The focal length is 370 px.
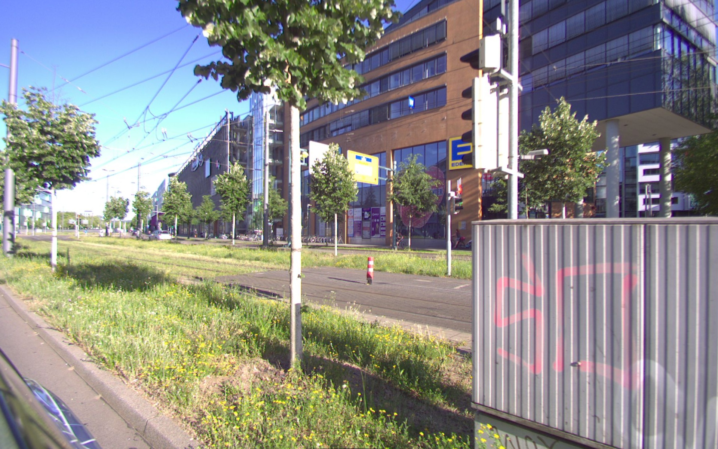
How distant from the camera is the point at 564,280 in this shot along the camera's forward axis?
450 inches

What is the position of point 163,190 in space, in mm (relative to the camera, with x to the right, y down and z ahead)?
(-18316, -3051, 36074)

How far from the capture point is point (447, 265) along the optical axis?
45.4 ft

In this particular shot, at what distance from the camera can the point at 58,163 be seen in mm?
10861

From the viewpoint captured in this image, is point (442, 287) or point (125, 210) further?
point (125, 210)

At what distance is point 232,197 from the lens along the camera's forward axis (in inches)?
1089

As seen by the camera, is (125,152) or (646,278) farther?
(125,152)

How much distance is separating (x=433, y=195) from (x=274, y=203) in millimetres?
21425

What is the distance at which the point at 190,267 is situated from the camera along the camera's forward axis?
678 inches

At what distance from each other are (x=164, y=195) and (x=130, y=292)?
31597 millimetres

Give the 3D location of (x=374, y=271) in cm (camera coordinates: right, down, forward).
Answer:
(85, 193, 1538)

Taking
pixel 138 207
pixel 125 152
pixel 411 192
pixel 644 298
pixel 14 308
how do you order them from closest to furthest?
pixel 14 308 < pixel 644 298 < pixel 125 152 < pixel 411 192 < pixel 138 207

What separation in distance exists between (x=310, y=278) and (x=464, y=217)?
83.2ft

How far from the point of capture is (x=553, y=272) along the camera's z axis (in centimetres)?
1369

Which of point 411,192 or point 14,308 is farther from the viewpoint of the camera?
point 411,192

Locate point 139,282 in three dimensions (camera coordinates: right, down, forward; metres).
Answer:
(-5.59, 1.51, 9.74)

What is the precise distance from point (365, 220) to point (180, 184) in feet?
66.4

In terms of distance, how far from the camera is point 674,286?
10.7 m

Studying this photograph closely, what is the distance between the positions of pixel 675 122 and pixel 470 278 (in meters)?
28.0

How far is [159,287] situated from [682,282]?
585 inches

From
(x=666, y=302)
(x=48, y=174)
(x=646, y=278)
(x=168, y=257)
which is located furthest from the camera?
(x=168, y=257)

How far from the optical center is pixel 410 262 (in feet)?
54.2

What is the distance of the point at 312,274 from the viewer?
47.4ft
